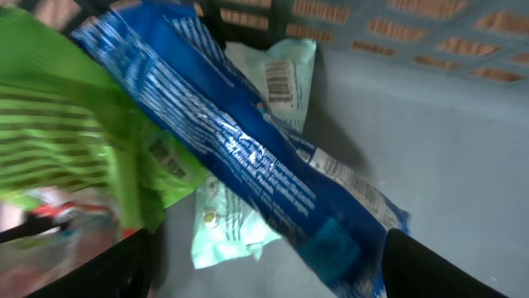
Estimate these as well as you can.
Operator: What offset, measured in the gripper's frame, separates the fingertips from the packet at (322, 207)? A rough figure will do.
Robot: 2 cm to the right; 2 cm up; 0 cm forward.
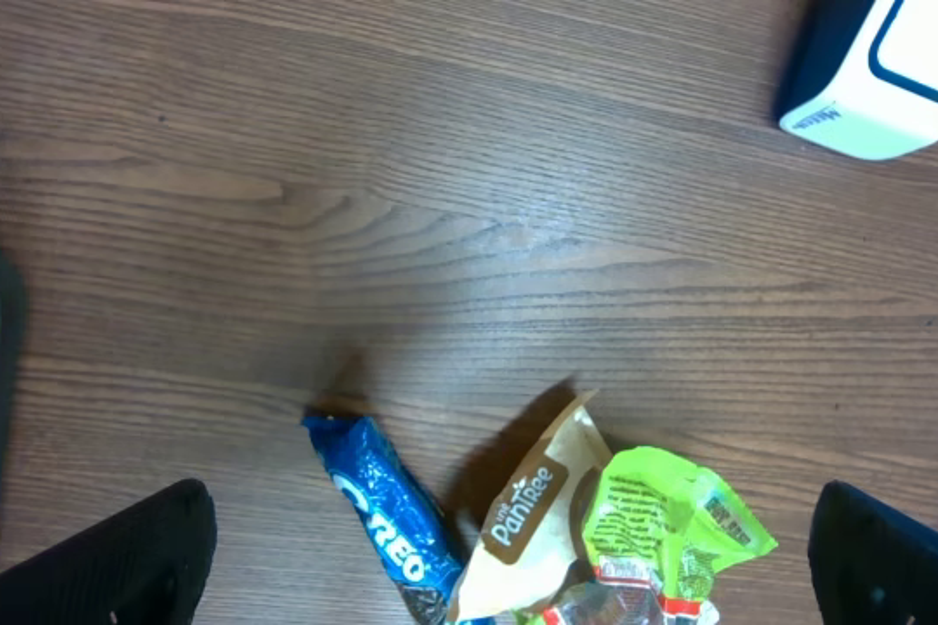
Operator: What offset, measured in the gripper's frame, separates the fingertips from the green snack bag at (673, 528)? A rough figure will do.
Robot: 9 cm to the right; 17 cm down; 16 cm forward.
